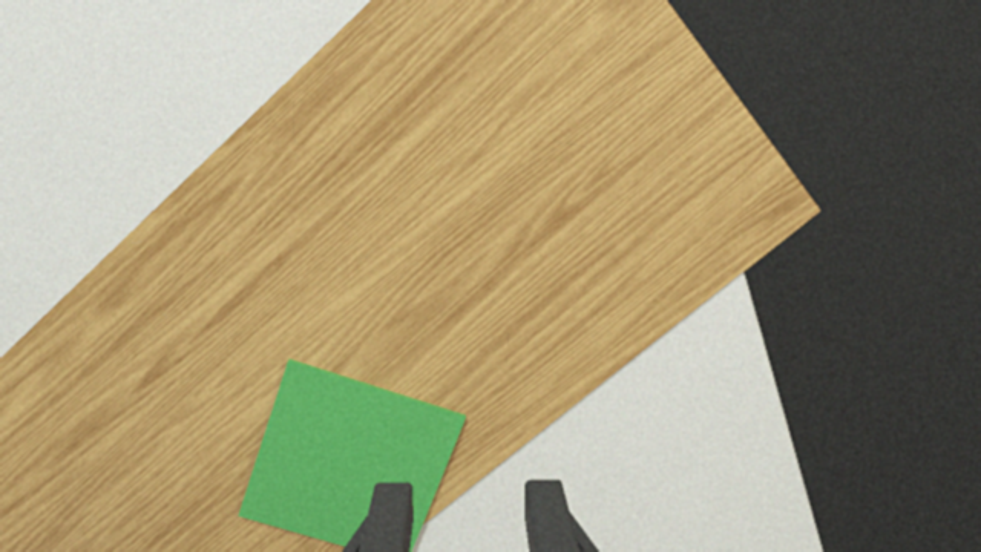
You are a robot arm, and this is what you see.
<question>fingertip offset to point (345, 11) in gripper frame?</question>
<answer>2.1 inches to the left; 4.1 inches up; 9.1 inches forward</answer>
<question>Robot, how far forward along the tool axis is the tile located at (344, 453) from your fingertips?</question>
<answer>9.1 inches</answer>
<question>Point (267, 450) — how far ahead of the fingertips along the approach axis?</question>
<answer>9.1 inches</answer>
